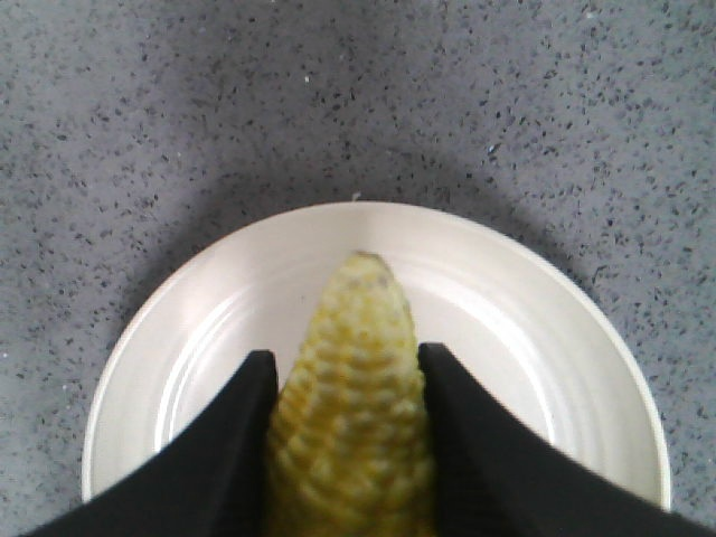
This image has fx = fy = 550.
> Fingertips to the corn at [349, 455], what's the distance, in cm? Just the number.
3.3
